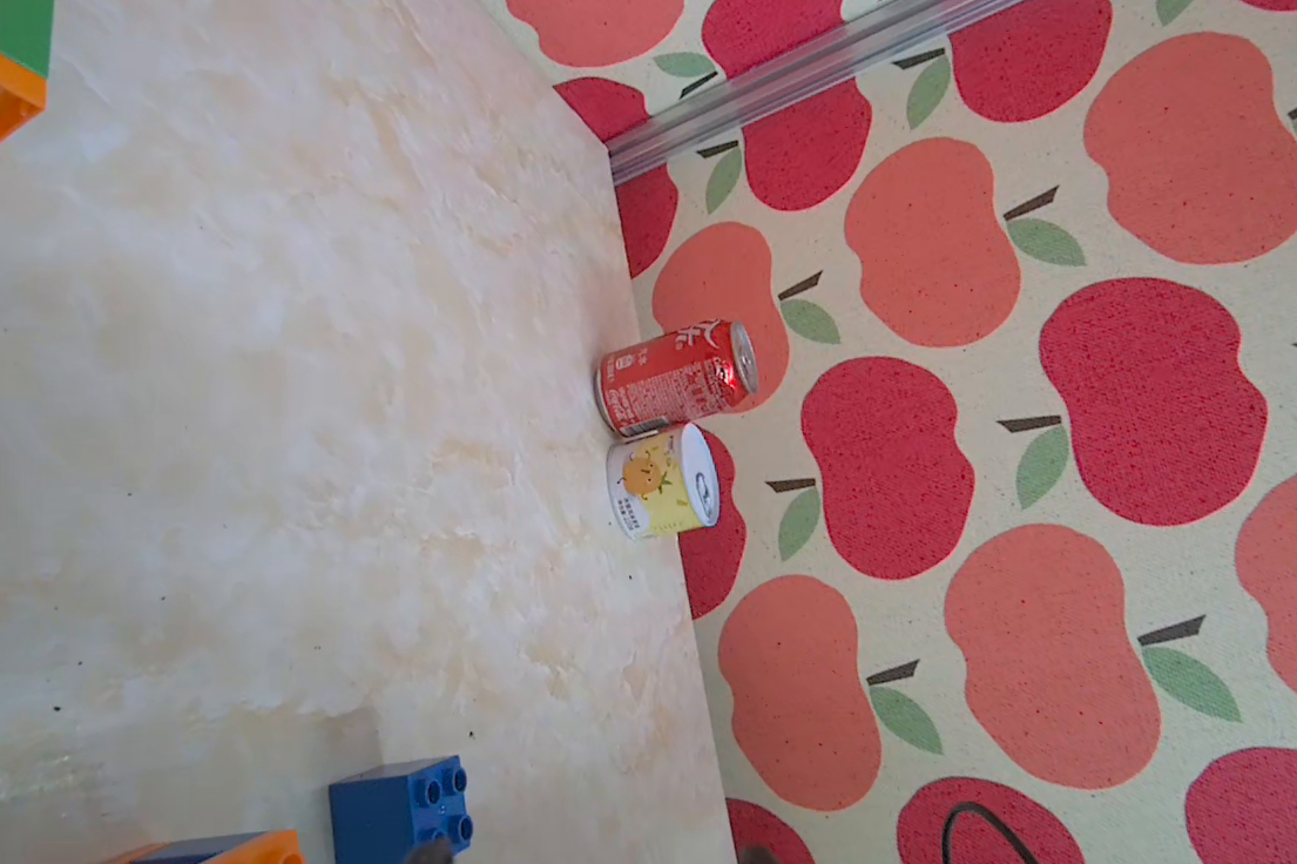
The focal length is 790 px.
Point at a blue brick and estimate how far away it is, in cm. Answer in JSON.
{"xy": [396, 823], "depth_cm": 27.9}
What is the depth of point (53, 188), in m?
0.259
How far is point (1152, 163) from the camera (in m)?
0.653
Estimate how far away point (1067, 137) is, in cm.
68.6
